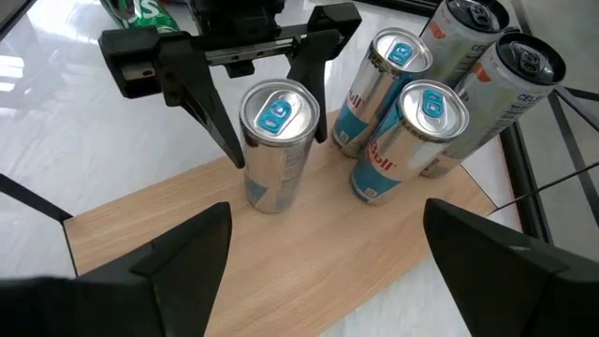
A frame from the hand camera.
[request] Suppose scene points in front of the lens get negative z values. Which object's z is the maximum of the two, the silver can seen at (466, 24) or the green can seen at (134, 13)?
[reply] the silver can
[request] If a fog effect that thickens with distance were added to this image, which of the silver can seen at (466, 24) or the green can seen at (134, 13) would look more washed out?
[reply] the green can
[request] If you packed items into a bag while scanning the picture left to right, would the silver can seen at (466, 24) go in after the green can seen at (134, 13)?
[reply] yes
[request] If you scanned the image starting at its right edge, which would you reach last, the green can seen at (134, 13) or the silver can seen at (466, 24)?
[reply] the green can
